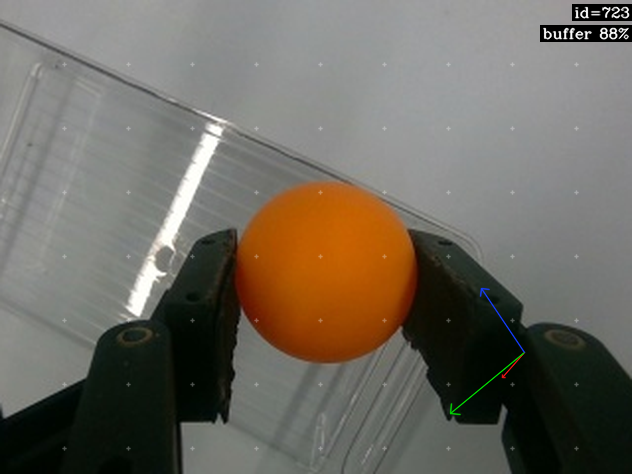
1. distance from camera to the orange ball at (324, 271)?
7.6cm
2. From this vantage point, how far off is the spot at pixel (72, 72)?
24.7cm
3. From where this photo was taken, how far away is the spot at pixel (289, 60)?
23.6cm
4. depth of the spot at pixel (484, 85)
22.9cm
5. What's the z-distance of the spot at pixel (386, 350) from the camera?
24.5cm
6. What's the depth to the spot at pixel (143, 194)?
24.8cm
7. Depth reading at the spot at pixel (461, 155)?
23.3cm
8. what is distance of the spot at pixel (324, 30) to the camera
23.4cm
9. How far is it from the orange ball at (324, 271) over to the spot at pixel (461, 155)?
18.0cm
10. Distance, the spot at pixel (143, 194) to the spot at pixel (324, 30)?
13.9cm
